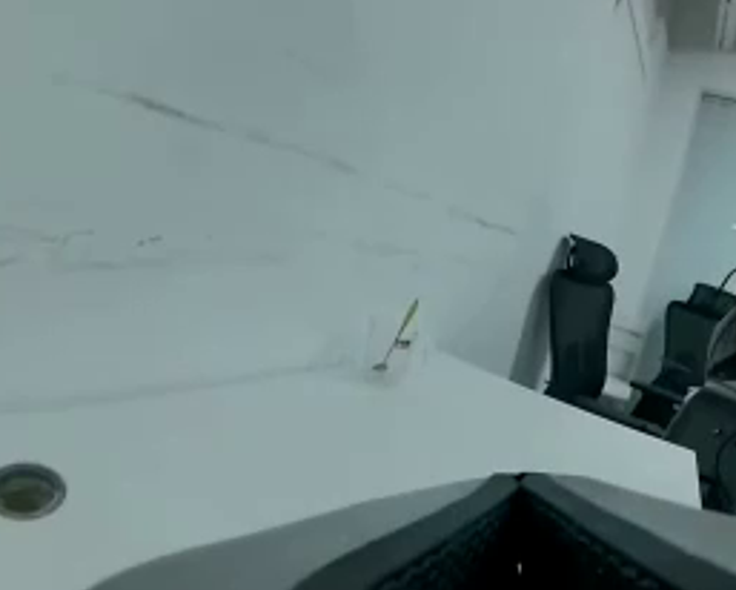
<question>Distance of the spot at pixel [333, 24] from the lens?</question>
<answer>Seen from the camera, the spot at pixel [333, 24] lies at a depth of 52.7 cm.</answer>
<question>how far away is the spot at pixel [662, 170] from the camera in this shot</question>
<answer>In camera coordinates, the spot at pixel [662, 170] has a depth of 209.2 cm.</answer>
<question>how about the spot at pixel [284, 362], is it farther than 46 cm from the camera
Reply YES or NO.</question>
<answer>YES</answer>
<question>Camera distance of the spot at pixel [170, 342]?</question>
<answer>Measured from the camera, the spot at pixel [170, 342] is 52.8 cm away.</answer>
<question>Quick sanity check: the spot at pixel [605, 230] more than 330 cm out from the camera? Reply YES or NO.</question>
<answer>NO</answer>
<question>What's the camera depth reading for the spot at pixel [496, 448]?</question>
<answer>The camera sees the spot at pixel [496, 448] at a depth of 57.6 cm.</answer>
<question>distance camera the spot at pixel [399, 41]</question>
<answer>The spot at pixel [399, 41] has a depth from the camera of 61.3 cm.</answer>
